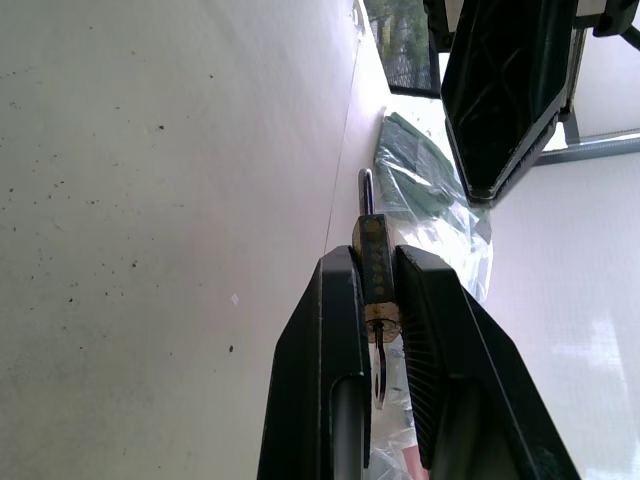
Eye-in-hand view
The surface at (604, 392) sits 72.8 cm from the camera.
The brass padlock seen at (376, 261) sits 9.0 cm from the camera.
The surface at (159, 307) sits 16.9 cm from the camera.
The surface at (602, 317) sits 75.9 cm from the camera.
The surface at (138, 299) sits 16.0 cm from the camera.
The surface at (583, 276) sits 78.3 cm from the camera.
